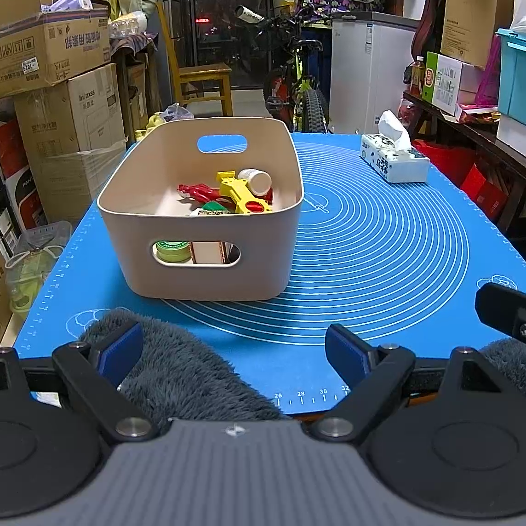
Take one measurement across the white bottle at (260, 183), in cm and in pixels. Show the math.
Physical size ≈ 4.9 cm
Opposite edges: (247, 169), (268, 192)
Size in the image = sqrt((268 - 247)^2 + (192 - 169)^2) = 31 px
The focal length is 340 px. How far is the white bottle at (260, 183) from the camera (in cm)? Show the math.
Depth = focal length * physical size / size in the image = 340 * 4.9 / 31 = 53.7 cm
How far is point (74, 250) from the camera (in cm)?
45.3
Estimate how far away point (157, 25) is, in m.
1.746
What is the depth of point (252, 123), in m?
0.525
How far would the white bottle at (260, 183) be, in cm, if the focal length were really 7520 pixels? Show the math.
Depth = focal length * physical size / size in the image = 7520 * 4.9 / 31 = 1188.6 cm
